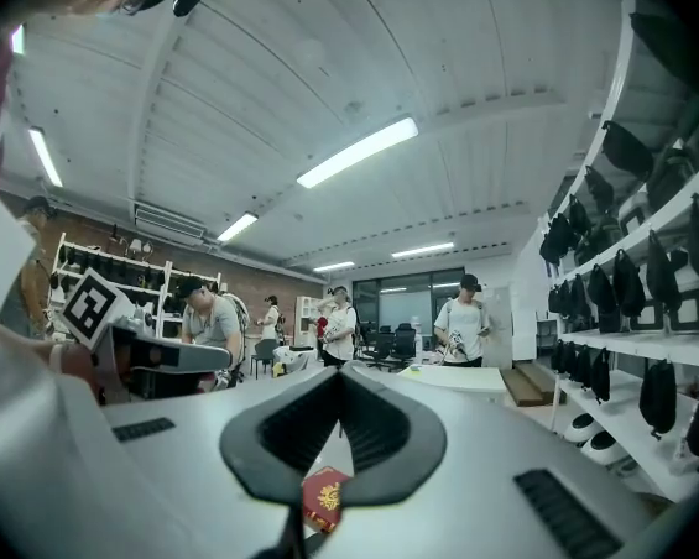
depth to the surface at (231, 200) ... 2.45 m
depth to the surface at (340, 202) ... 2.65 m
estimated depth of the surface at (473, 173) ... 1.89 m
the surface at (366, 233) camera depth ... 3.59 m
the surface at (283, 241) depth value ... 3.97 m
